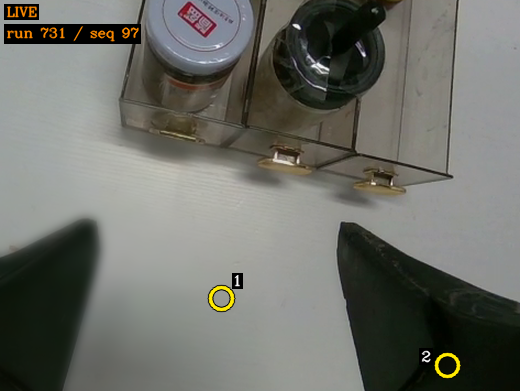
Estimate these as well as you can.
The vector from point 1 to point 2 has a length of 0.260 metres.
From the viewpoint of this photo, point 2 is 0.077 metres away.
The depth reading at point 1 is 0.325 metres.
